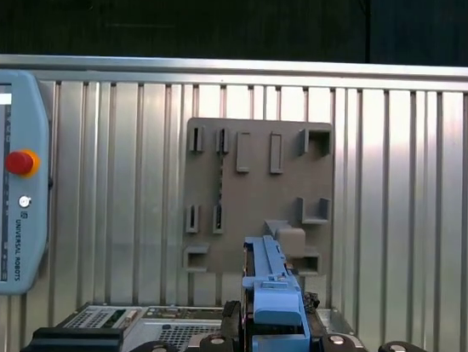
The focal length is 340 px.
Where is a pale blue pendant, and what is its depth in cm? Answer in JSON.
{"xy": [31, 112], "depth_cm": 43.5}
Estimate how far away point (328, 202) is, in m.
0.448
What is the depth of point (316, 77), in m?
0.492
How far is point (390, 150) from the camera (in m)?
0.489
